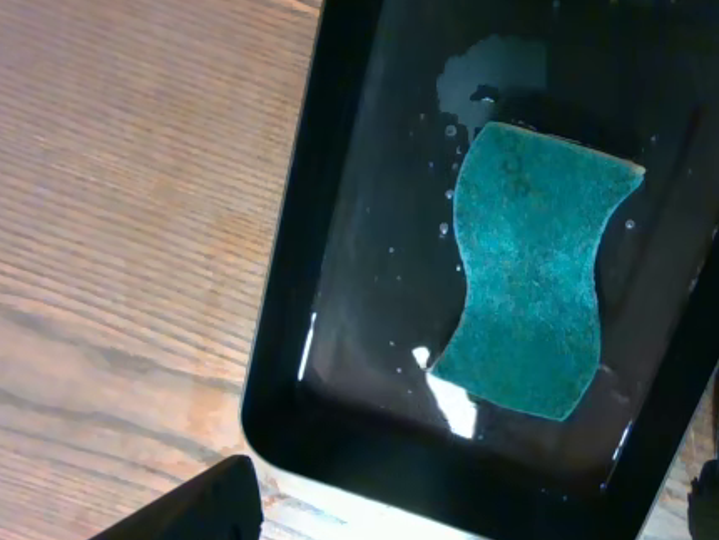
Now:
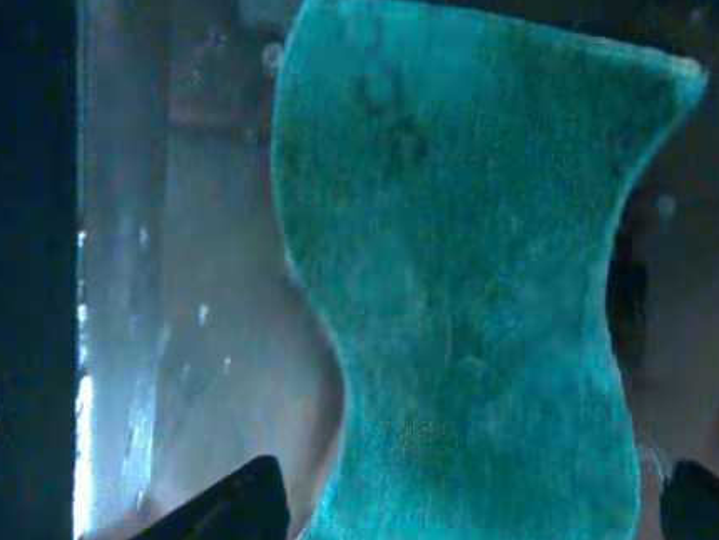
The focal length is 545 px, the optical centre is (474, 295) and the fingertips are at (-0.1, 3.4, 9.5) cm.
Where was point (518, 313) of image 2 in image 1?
[555, 265]
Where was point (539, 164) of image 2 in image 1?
[572, 203]
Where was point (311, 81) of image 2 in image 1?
[483, 157]
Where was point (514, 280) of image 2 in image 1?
[555, 250]
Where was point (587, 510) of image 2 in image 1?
[574, 360]
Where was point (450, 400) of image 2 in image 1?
[521, 298]
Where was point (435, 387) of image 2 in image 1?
[515, 291]
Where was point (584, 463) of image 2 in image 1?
[575, 338]
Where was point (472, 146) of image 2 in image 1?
[546, 192]
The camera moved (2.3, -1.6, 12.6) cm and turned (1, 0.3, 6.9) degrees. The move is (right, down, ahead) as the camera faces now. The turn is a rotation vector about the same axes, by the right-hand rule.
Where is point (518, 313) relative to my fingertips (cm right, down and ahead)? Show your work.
In image 1: (555, 265)
Lens distortion: small
Corrected for the turn = (555, 265) rotated by (-1, -0.3, -6.9) degrees = (548, 265)
Parallax in y = 265 - 313 = -48 px
Pixels from centre = 265 - 295 = -30 px
Depth = (focal length × move down - pixels from centre × move ahead) / parallax = (545 × (-1.6) - (-30) × 12.6) / (-48) = (-872 - (-378)) / (-48) = -494 / (-48) = 10.3 cm
Right of the camera = (x - centre x) × depth / focal length = (518 - 474) × 10.3 / 545 = 0.8 cm
Down from the camera = (y - centre y) × depth / focal length = (313 - 295) × 10.3 / 545 = 0.3 cm
Offset = (right, down, depth) - fingertips = (0.8, 0.3, 10.3) - (-0.1, 3.4, 9.5) = (0.9, -3.1, 0.8) cm
Between the fingers? no
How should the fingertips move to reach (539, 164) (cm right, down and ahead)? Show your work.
In image 1: (572, 203)
Lens distortion: small, but the point shifts too little to triangulate reliably
Depth by eye ≈ 8.8 cm
Right of the camera = (x - centre x) × depth / focal length = (539 - 474) × 8.8 / 545 = 1.0 cm
Down from the camera = (y - centre y) × depth / focal length = (164 - 295) × 8.8 / 545 = -2.1 cm
Offset = (right, down, depth) - fingertips = (1.0, -2.1, 8.8) - (-0.1, 3.4, 9.5) = (1.1, -5.5, -0.7) cm
Between the fingers? no
